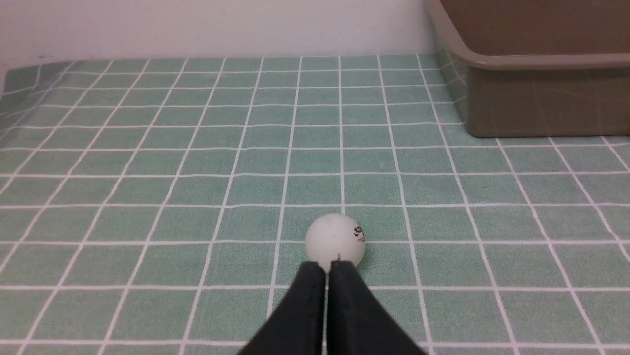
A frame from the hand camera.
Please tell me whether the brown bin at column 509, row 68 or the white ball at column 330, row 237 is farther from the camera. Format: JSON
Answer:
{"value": "brown bin"}
